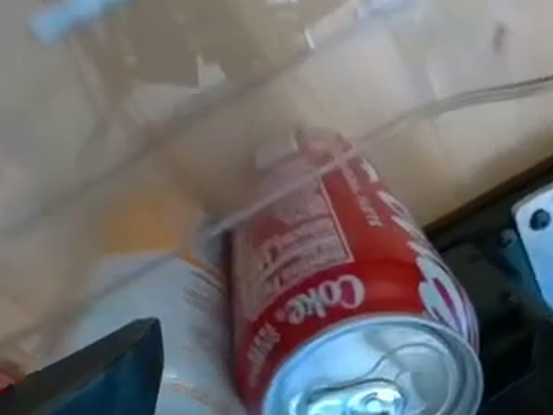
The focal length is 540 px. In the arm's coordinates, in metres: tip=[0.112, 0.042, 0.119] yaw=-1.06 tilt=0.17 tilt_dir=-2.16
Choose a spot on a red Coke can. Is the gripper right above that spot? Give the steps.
Red Coke can: pixel (344, 349)
Where the gripper would land: (352, 309)
Gap right in the picture ≈ -0.002 m
Gap up in the picture ≈ -0.010 m
Picture right, in the arm's axes = (cos(yaw), sin(yaw)) = (cos(-1.06), sin(-1.06)) = (0.489, -0.872)
Picture up, in the arm's axes = (-sin(yaw), cos(yaw)) = (0.872, 0.489)
Move = gap right × picture right + gap up × picture up = -0.002 × (0.489, -0.872) + (-0.010) × (0.872, 0.489) = (-0.010, -0.003) m
Target = tip + move = (0.112, 0.042) + (-0.010, -0.003) = (0.102, 0.039) m
Distance to move = √((-0.010)² + (-0.003)²) = 0.010 m
Lined up (within 0.02 m)? 0.010 < 0.02, so yes
